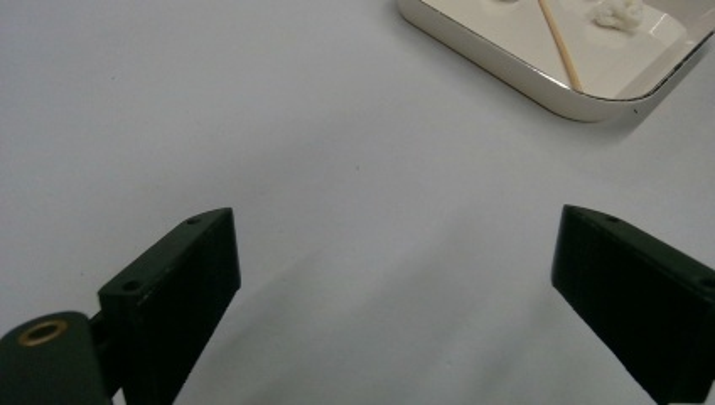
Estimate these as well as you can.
Prompt: Please report the distance between the lens and the spot at pixel x=139, y=78. Answer in cm.
Response: 17.3

Prompt: How far is the tray at x=508, y=71 from me, looking through this camera? Answer in cm.
Response: 17.5

Prompt: Depth to the spot at pixel x=650, y=86, please. Answer in cm.
Response: 18.5

Prompt: distance camera the spot at pixel x=439, y=385
Answer in cm.
Response: 10.8

Prompt: What's the distance from my viewpoint to the spot at pixel x=230, y=188? Answer in cm.
Response: 14.2

Prompt: The spot at pixel x=307, y=130 — depth? Answer in cm.
Response: 16.1

